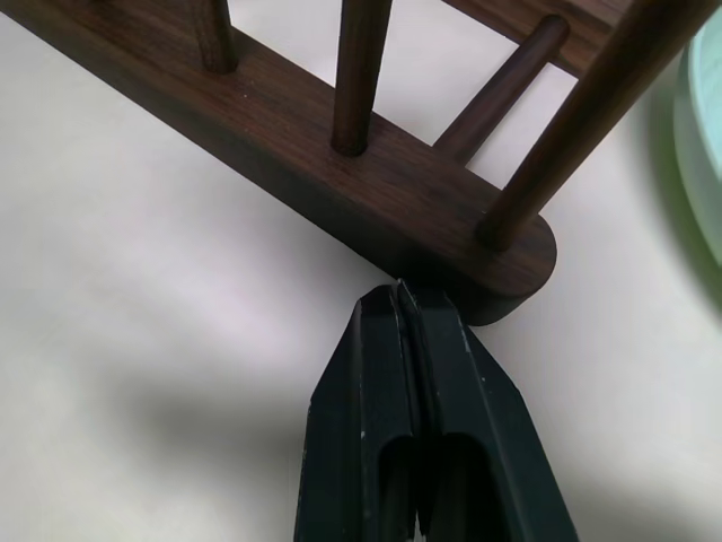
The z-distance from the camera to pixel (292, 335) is 10.7 cm.
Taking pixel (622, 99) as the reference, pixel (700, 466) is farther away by 4.3 cm.
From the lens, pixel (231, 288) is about 11.0 cm away.
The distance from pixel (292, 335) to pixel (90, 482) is 5.2 cm.
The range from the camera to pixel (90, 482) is 9.2 cm.
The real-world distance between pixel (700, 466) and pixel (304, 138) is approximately 12.0 cm.
